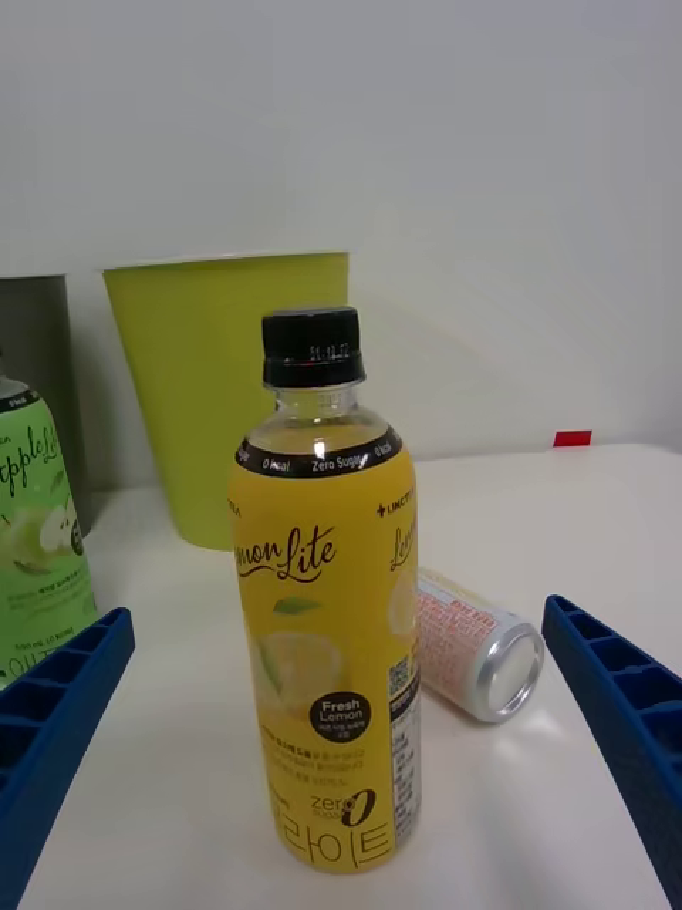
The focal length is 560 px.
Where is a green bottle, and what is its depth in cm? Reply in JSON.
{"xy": [41, 526], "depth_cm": 29.8}
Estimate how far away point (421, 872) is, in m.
0.213
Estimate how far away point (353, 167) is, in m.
0.512
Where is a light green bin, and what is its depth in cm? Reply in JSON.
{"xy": [226, 386], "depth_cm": 40.5}
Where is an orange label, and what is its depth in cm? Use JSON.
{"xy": [469, 649], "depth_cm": 26.3}
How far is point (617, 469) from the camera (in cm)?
57.6
